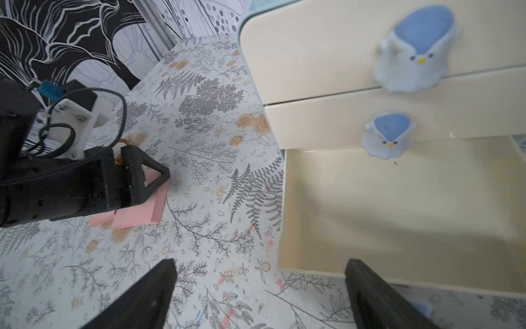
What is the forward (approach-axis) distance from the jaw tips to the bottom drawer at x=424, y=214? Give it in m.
Roughly 0.068 meters ahead of the tips.
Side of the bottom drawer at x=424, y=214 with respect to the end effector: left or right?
It's right for the bottom drawer at x=424, y=214.
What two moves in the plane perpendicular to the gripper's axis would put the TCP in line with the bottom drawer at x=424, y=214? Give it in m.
It's 0.146 meters right and 0.023 meters down.
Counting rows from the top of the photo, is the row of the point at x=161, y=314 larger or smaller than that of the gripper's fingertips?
The row number is larger for the point at x=161, y=314.
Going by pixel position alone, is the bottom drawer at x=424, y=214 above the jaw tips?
Yes.
